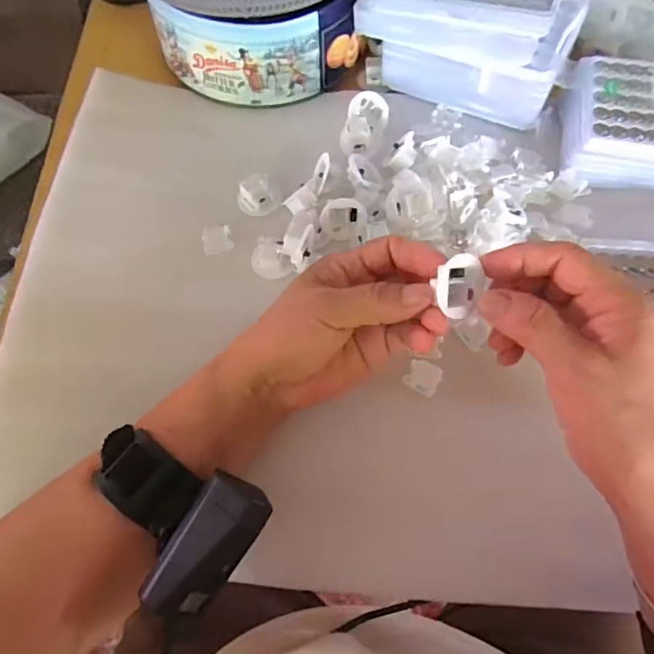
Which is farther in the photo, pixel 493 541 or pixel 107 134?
pixel 107 134

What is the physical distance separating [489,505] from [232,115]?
0.35 meters

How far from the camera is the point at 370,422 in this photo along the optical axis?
0.33 metres

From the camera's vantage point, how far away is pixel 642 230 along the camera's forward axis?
36.9 centimetres

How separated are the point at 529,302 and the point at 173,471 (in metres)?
0.20

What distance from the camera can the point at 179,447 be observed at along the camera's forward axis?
0.913 ft

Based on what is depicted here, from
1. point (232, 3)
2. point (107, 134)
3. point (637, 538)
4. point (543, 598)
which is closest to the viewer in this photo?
point (637, 538)

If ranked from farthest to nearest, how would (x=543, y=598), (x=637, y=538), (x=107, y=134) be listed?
(x=107, y=134), (x=543, y=598), (x=637, y=538)

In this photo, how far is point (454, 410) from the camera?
325 millimetres

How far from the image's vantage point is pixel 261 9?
0.36 metres

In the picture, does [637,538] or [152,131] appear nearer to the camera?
[637,538]

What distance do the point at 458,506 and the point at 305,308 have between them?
0.515 feet

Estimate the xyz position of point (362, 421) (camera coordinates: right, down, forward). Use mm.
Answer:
(23, 60, 329)

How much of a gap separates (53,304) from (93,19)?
0.33 metres

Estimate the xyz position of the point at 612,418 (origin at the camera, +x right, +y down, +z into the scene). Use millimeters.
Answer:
(125, 40, 225)

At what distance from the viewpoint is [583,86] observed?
1.264 feet

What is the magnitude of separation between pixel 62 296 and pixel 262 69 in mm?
227

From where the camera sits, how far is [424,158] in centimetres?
38.6

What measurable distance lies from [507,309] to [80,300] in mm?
266

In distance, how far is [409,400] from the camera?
1.080ft

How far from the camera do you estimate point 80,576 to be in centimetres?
26.0

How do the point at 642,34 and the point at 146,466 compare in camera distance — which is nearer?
the point at 146,466

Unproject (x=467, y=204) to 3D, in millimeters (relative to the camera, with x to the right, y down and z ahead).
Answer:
(100, -88, 369)
